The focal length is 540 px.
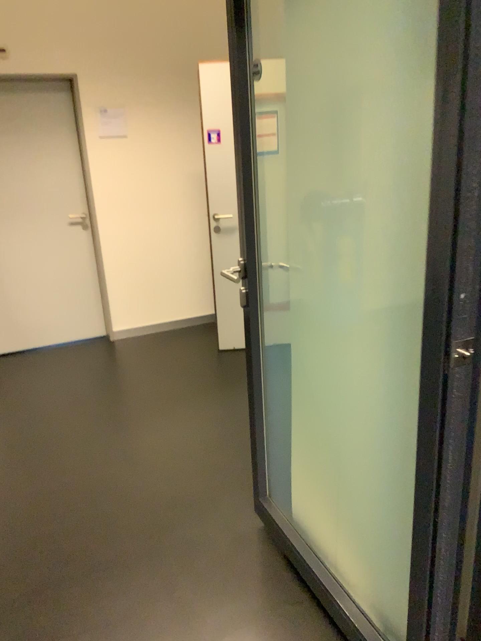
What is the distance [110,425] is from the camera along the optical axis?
300cm

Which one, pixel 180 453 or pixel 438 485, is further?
pixel 180 453

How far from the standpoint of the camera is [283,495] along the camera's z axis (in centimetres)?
192

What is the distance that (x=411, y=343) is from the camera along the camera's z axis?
1251mm

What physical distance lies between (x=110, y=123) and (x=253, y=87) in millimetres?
2685

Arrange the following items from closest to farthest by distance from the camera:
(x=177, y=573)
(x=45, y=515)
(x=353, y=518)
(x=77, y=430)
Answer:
(x=353, y=518) → (x=177, y=573) → (x=45, y=515) → (x=77, y=430)

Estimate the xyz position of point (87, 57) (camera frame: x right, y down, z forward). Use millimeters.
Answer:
(-1078, -1820, 3814)

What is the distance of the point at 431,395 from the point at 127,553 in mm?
1470

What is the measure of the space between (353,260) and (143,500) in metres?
1.50

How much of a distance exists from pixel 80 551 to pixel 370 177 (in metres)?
1.72

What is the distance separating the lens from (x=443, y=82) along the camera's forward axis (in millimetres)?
877

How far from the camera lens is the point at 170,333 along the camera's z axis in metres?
4.48

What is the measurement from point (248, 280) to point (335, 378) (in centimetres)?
45

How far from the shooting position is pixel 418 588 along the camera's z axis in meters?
1.19

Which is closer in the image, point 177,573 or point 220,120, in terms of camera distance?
point 177,573

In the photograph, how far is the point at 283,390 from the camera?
180cm

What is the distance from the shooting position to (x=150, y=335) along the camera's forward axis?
175 inches

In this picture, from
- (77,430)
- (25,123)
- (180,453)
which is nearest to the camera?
(180,453)

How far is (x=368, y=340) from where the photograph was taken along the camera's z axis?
4.64ft

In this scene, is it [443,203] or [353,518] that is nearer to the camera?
[443,203]

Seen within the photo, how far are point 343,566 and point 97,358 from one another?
2753 mm

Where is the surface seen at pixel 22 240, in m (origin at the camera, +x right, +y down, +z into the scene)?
(-1.65, -0.56, 4.08)

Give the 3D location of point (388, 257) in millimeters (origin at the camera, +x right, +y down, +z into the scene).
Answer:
(353, -132, 1274)
